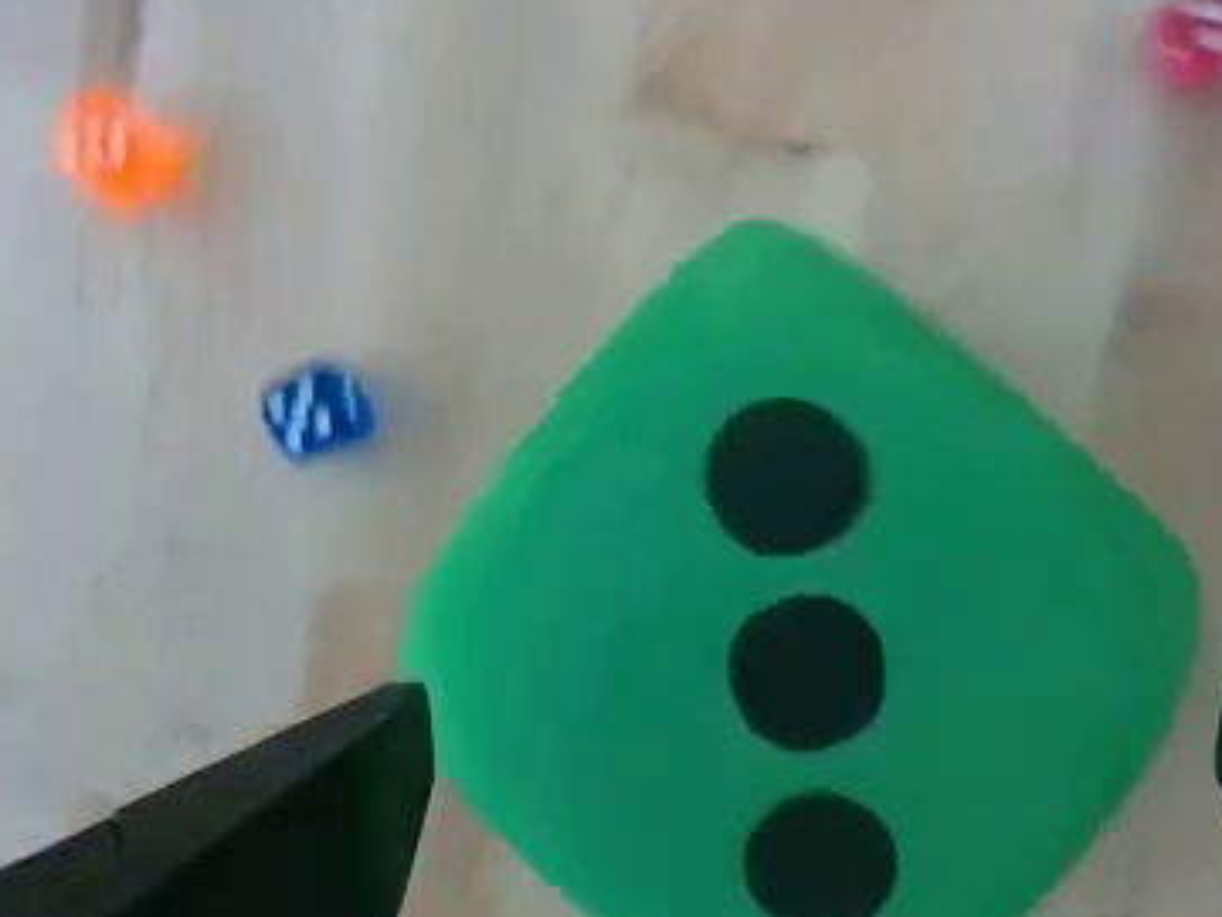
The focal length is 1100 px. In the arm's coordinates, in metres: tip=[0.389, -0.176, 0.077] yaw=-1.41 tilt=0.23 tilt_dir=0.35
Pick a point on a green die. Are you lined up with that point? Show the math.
Green die: pixel (809, 674)
Where the gripper would land: (831, 703)
Gap right in the image ~ -0.002 m
Gap up in the image ~ 0.002 m
Image right, in the arm's axes = (cos(yaw), sin(yaw)) = (cos(-1.41), sin(-1.41)) = (0.160, -0.987)
Image up, in the arm's axes = (-sin(yaw), cos(yaw)) = (0.987, 0.160)
Move = gap right * image right + gap up * image up = -0.002 * (0.160, -0.987) + 0.002 * (0.987, 0.160) = (0.002, 0.002) m
New position = tip + move = (0.389, -0.176) + (0.002, 0.002) = (0.391, -0.174) m
Length of the move = sqrt(0.002**2 + 0.002**2) = 0.003 m
Lined up (within 0.02 m)? 0.003 < 0.02, so yes
